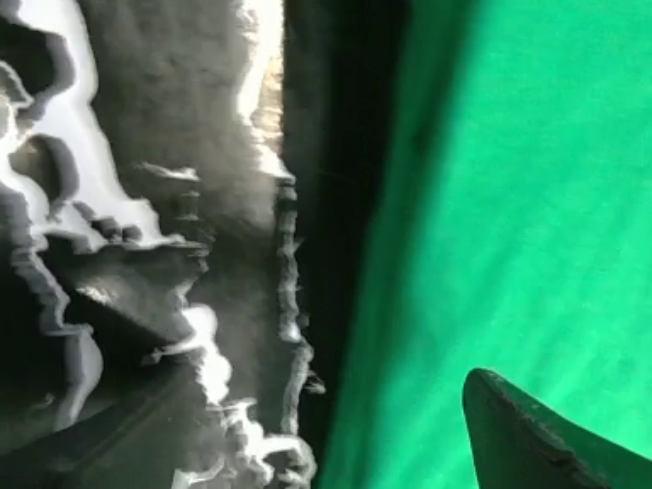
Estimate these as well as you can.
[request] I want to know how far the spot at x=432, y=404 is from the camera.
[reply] 0.165 meters
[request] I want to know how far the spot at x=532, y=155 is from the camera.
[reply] 0.152 meters
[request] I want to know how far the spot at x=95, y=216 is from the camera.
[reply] 0.125 meters
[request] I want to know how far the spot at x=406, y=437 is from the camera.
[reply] 0.166 meters
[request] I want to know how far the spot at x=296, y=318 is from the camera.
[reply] 0.165 meters
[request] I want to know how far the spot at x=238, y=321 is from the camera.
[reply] 0.154 meters
